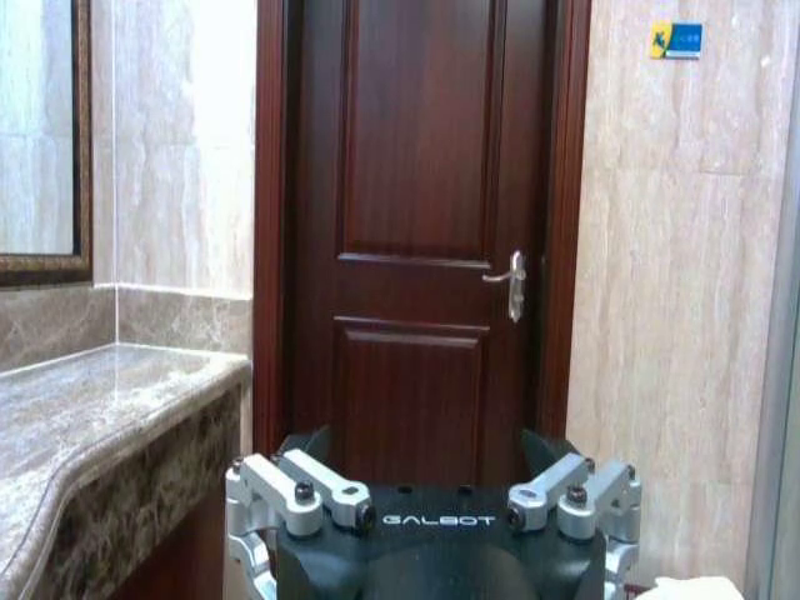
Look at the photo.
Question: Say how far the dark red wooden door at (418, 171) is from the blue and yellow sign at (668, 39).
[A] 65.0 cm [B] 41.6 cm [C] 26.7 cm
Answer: [A] 65.0 cm

